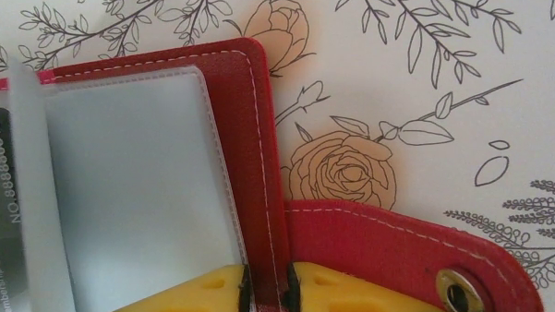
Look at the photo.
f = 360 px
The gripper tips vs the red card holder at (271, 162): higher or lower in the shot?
Lower.
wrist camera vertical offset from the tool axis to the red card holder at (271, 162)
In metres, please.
0.03 metres up.
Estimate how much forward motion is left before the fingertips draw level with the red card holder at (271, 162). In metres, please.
Approximately 0.01 metres.
